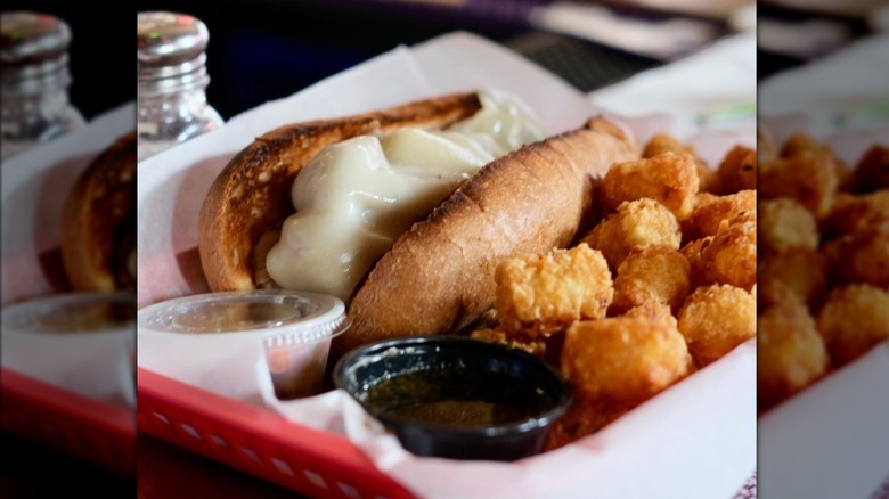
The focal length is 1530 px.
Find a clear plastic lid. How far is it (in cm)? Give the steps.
Location: (250, 315)
Edge pixels: (138, 315), (345, 317)
Apparent span = √((345 − 138)² + (317 − 315)²) = 207 px
Physical span ≈ 6.4 cm
Depth = focal length × physical span ÷ apparent span = 1530 × 6.4 ÷ 207 = 47.3 cm
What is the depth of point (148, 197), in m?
0.504
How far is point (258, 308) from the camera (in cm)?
47.4
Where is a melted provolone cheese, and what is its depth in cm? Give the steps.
Location: (384, 193)
Edge pixels: (268, 270), (519, 106)
Apparent span = √((519 − 268)² + (270 − 106)²) = 300 px
Physical span ≈ 9.6 cm
Depth = focal length × physical span ÷ apparent span = 1530 × 9.6 ÷ 300 = 49.0 cm
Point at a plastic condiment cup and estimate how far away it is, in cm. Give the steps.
Location: (457, 395)
Edge pixels: (334, 373), (562, 414)
Apparent span = √((562 − 334)² + (414 − 373)²) = 232 px
Physical span ≈ 6.6 cm
Depth = focal length × physical span ÷ apparent span = 1530 × 6.6 ÷ 232 = 43.5 cm
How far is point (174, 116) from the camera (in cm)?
48.8
